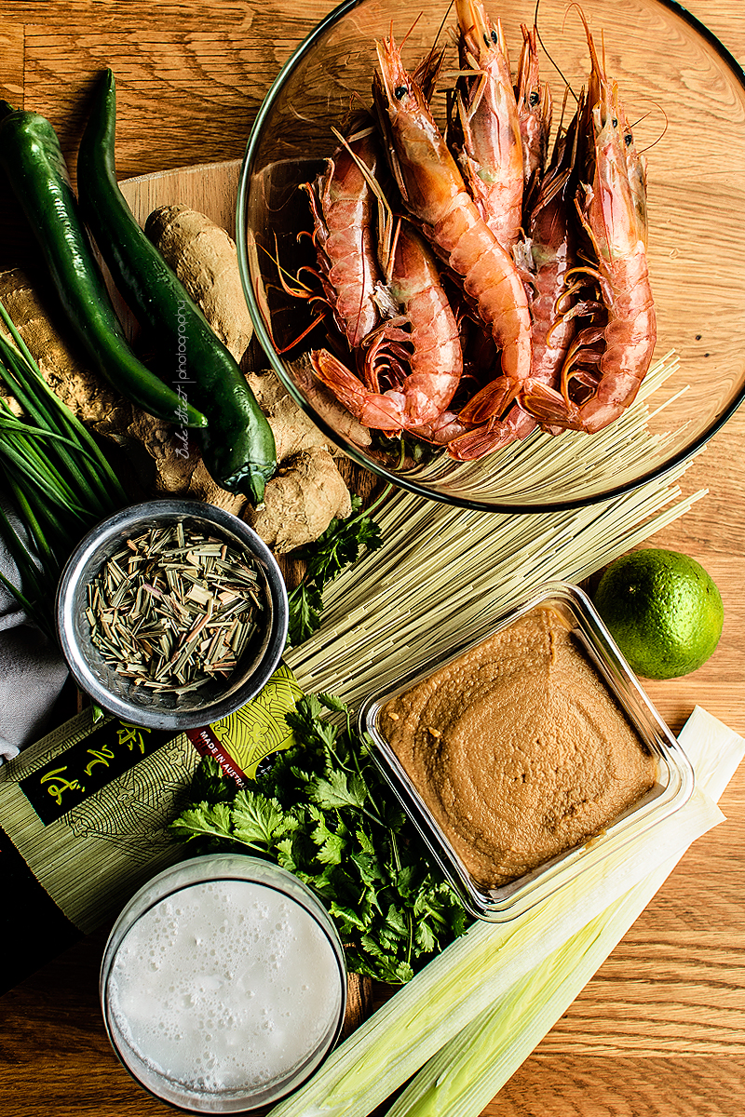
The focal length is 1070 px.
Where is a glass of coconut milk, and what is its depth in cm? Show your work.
Location: (223, 983)
Edges: (201, 1112), (244, 855)
Size in pixels = √((244 − 201)² + (1112 − 855)²) = 261 px
Actual size ≈ 10.5 cm
Depth = focal length × actual size / size in pixels = 1070 × 10.5 / 261 = 43.0 cm
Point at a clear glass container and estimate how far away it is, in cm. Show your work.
Location: (598, 843)
Edges: (450, 881), (628, 666)
Size in pixels = √((628 − 450)² + (881 − 666)²) = 279 px
Actual size ≈ 12.2 cm
Depth = focal length × actual size / size in pixels = 1070 × 12.2 / 279 = 46.8 cm
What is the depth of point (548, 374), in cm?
39.4
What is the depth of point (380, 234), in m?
0.38
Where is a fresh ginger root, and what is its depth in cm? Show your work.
Location: (290, 423)
Edges: (179, 206), (319, 534)
Size in pixels = √((319 − 179)² + (534 − 206)²) = 357 px
Actual size ≈ 14.7 cm
Depth = focal length × actual size / size in pixels = 1070 × 14.7 / 357 = 44.1 cm
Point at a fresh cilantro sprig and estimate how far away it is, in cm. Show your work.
Location: (335, 841)
Edges: (208, 759), (440, 948)
Size in pixels = √((440 − 208)² + (948 − 759)²) = 299 px
Actual size ≈ 12.6 cm
Depth = focal length × actual size / size in pixels = 1070 × 12.6 / 299 = 45.1 cm
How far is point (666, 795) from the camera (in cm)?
47.0
